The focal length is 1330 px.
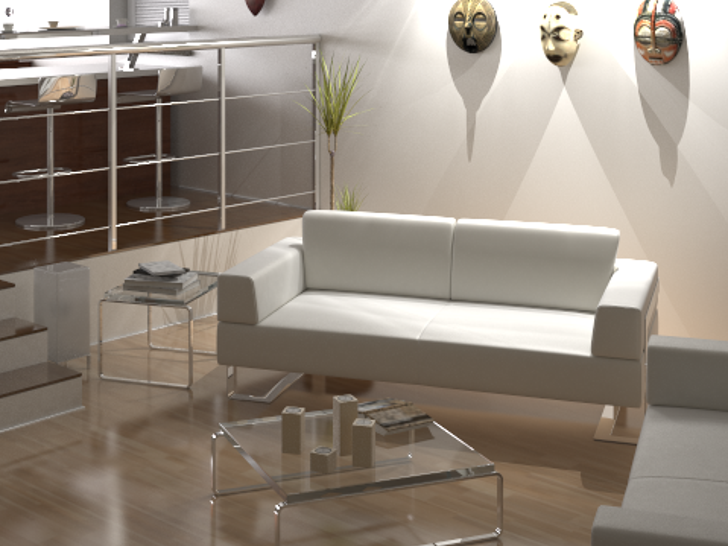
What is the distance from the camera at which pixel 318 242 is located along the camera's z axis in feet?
20.7

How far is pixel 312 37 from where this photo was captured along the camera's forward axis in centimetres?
769

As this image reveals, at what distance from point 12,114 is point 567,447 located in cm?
392

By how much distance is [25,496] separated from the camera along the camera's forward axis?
4972mm

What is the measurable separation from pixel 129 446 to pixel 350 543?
4.01 ft

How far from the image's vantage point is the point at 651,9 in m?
6.25

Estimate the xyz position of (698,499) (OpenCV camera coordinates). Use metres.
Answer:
(0.93, 0.61, 3.97)

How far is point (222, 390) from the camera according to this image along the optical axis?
243 inches

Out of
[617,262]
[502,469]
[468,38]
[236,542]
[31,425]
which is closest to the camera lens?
[236,542]

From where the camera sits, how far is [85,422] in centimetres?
574

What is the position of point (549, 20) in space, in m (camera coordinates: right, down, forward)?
(0.93, -1.24, 6.55)

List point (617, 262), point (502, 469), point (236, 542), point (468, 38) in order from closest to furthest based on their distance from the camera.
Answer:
point (236, 542) < point (502, 469) < point (617, 262) < point (468, 38)

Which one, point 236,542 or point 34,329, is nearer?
point 236,542

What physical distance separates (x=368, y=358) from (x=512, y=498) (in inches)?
36.3

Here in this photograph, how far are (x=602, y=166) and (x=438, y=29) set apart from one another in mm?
1208

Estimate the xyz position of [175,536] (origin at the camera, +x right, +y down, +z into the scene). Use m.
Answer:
(-0.63, 0.85, 4.67)

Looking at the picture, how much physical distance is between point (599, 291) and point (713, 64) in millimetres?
1196

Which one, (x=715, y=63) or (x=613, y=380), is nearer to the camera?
(x=613, y=380)

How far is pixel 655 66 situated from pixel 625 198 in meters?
0.67

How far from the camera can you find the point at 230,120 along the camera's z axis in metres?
8.37

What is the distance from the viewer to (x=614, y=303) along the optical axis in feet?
17.6

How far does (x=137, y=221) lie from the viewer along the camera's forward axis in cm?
762

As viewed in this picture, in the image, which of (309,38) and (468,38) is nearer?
(468,38)
